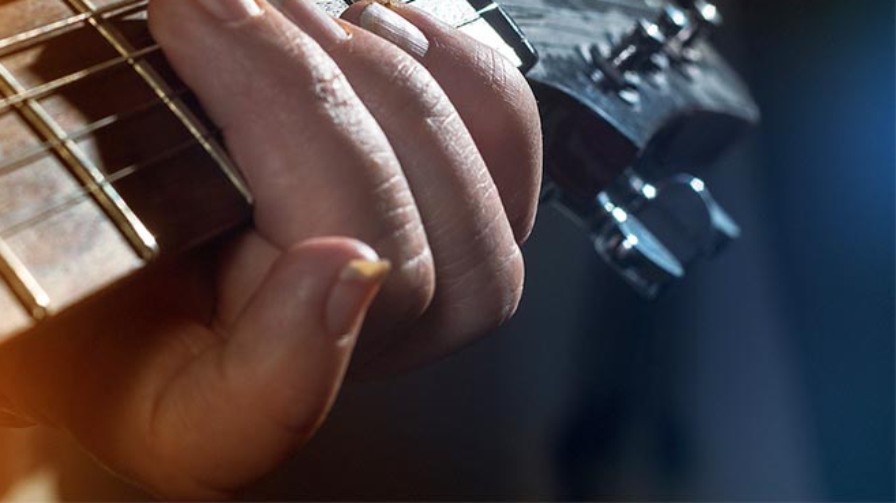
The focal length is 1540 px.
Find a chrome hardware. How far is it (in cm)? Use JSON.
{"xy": [658, 228], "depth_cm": 33.8}
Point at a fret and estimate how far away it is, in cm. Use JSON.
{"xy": [56, 139], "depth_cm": 20.5}
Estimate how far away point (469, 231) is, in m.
0.228
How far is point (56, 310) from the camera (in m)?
0.190
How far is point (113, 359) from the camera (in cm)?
22.1
